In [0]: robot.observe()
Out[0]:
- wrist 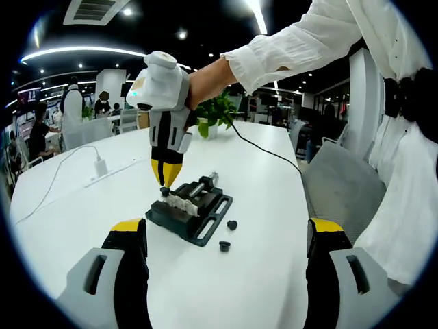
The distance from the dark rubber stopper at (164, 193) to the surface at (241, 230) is 0.155 m.
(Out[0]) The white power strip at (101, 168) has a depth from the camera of 0.340 m.
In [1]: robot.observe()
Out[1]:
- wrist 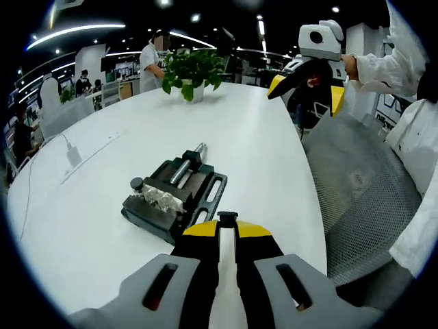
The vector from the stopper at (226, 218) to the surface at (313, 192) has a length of 0.221 m.
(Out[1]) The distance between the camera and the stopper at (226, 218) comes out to 0.121 m.
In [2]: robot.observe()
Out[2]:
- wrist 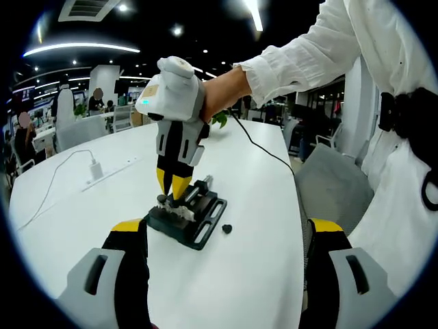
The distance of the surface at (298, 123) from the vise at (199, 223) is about 2.976 m.
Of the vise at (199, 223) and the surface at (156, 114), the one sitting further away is the vise at (199, 223).
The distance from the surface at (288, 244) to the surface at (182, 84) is 0.314 m.
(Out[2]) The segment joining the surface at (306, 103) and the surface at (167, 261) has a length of 6.823 m.
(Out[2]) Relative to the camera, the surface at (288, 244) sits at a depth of 0.229 m.
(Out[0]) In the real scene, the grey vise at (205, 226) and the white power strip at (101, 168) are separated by 0.384 m, point to point.
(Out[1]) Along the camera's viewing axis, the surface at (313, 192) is 0.249 m out.
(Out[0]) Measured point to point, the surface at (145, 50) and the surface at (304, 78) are 6.099 m apart.
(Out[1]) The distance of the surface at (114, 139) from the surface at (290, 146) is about 0.554 m.
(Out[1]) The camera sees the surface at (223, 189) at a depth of 0.246 m.
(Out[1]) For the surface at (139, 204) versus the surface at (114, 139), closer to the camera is the surface at (139, 204).
